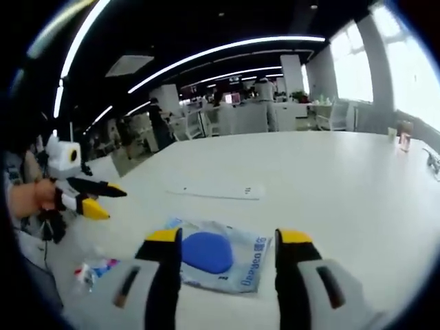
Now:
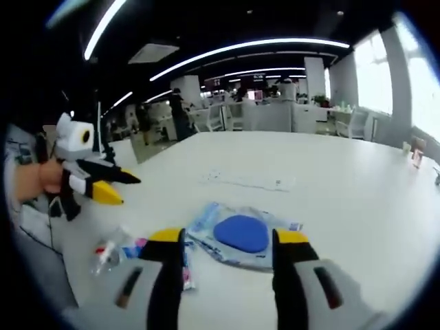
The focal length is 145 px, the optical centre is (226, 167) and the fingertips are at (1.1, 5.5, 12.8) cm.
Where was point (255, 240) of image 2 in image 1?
[217, 259]
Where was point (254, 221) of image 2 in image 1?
[216, 237]
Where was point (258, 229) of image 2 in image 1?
[221, 247]
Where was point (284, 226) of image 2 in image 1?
[249, 242]
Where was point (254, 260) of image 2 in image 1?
[216, 282]
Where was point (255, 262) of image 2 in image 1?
[217, 284]
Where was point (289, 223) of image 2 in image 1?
[254, 238]
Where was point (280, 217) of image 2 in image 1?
[245, 232]
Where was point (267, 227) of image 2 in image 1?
[230, 245]
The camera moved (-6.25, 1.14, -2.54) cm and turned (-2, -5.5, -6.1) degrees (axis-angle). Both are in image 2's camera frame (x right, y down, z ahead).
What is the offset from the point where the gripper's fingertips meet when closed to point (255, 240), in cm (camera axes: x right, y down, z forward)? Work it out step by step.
In image 1: (217, 259)
Lens distortion: too large to triangulate
Depth by eye ≈ 23.0 cm
Right of the camera ≈ 5.2 cm
Down from the camera ≈ 13.0 cm
From the fingertips = (right, down, depth) - fingertips = (5.2, 13.0, 23.0) - (1.1, 5.5, 12.8) = (4.1, 7.5, 10.2) cm
Would the fingertips close on that exact spot? no
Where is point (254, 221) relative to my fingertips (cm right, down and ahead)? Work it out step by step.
In image 1: (216, 237)
Lens distortion: too large to triangulate
Depth by eye ≈ 26.9 cm
Right of the camera ≈ 5.5 cm
Down from the camera ≈ 10.7 cm
From the fingertips = (right, down, depth) - fingertips = (5.5, 10.7, 26.9) - (1.1, 5.5, 12.8) = (4.4, 5.2, 14.1) cm
Would the fingertips close on that exact spot? no
